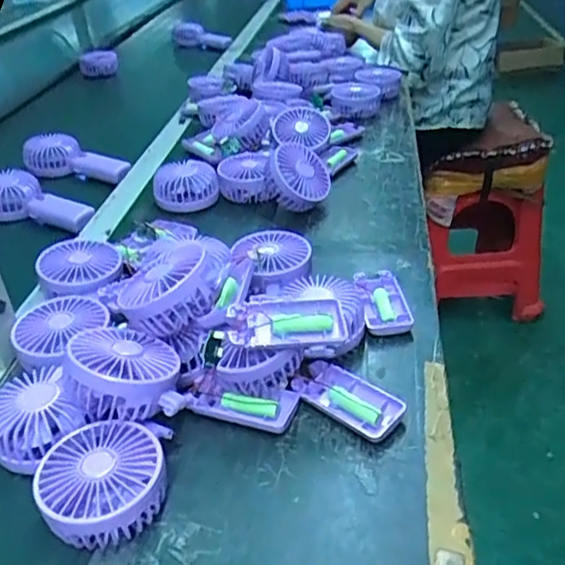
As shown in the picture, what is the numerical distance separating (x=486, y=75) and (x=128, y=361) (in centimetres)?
119.1

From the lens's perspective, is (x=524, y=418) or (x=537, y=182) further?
(x=537, y=182)

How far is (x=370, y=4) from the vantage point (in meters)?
1.488

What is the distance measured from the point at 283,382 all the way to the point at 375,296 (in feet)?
0.533

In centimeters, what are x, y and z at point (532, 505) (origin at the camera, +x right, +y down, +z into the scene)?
(52.9, 47.0, 127.7)

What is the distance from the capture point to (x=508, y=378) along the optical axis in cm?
154.6

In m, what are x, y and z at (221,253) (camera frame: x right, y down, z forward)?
(-0.063, -0.030, 0.620)

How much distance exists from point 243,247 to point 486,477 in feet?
3.055

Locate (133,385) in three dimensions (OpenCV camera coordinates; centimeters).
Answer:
(-10.8, 7.5, 44.0)

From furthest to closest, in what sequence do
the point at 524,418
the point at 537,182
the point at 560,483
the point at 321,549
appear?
the point at 537,182 > the point at 524,418 > the point at 560,483 > the point at 321,549

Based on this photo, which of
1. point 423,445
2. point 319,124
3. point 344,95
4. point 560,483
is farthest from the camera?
point 560,483

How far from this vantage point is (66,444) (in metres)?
0.444

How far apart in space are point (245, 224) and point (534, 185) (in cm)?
110.5

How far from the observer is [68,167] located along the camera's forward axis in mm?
975

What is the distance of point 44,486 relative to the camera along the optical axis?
1.363ft

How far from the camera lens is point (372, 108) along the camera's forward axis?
43.00 inches

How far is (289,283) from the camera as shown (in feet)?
2.005

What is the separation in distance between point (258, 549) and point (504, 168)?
4.340 feet

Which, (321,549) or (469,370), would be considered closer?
(321,549)

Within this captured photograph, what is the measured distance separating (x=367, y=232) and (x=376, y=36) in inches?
28.58

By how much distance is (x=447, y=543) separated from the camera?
0.401m

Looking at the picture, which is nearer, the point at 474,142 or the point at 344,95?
the point at 344,95

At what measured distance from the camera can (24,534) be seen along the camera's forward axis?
43.7 centimetres
